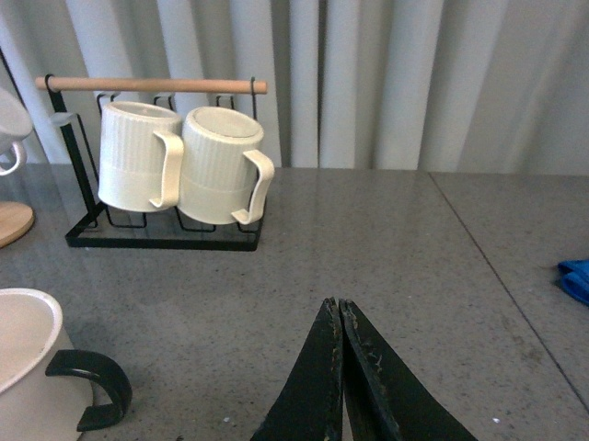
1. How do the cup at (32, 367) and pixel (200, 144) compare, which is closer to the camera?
cup at (32, 367)
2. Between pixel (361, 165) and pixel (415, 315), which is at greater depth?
pixel (361, 165)
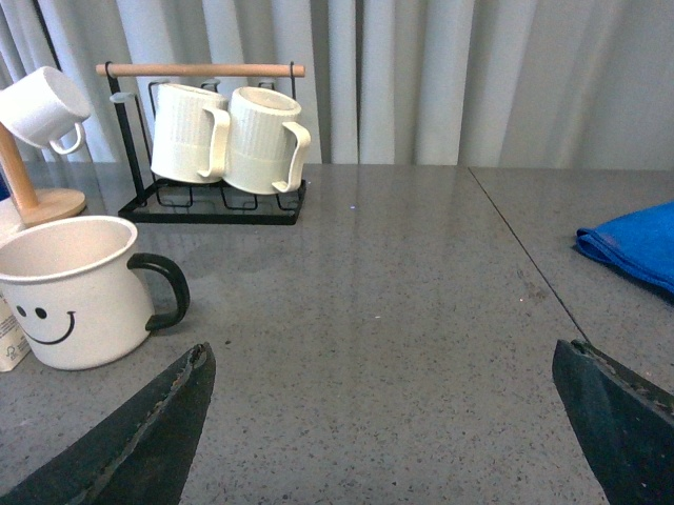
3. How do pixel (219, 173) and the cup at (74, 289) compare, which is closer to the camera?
cup at (74, 289)
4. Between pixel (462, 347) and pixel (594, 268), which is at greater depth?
pixel (594, 268)
